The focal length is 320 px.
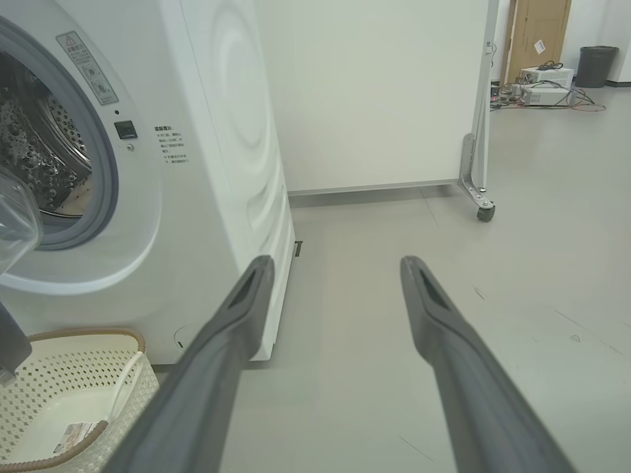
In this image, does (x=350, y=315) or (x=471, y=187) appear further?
(x=471, y=187)

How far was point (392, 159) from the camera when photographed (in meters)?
1.072

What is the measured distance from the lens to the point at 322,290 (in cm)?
82.9

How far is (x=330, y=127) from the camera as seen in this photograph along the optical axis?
102.1 centimetres

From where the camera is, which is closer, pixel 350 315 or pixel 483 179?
pixel 350 315

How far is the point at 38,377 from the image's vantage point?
58.3cm

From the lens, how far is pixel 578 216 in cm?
99.2

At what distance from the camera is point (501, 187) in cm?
122.0

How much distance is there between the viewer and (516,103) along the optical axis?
235.6 centimetres

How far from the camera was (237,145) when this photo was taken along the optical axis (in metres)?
0.538

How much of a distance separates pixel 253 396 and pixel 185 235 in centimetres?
33.2

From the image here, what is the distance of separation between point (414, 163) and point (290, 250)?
508mm

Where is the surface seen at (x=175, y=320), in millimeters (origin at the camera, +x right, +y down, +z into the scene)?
(-246, 147, 562)

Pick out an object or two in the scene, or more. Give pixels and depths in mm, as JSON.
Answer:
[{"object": "drum", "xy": [15, 145], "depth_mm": 653}]

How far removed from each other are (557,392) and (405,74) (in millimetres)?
857

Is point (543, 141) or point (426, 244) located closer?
point (426, 244)

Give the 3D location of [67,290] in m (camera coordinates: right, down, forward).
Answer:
(-0.416, 0.091, 0.539)

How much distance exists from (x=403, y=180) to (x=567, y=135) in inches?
48.29
